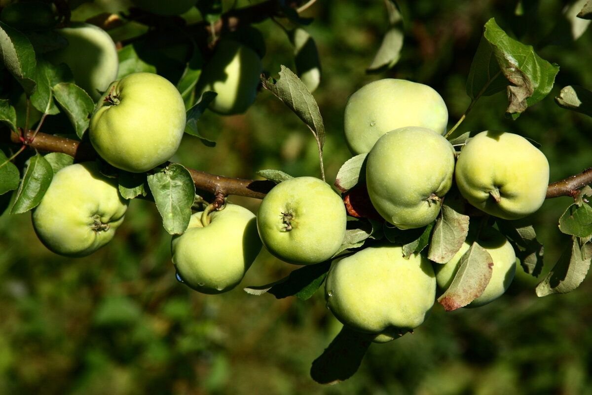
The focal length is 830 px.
Give your best guess for how wide the green apple located at x=381, y=291 is. Write numbers in words.
Three inches
What's your best estimate of how long the apple tree leaf located at x=299, y=104 is? Write numbers in words.
Three inches
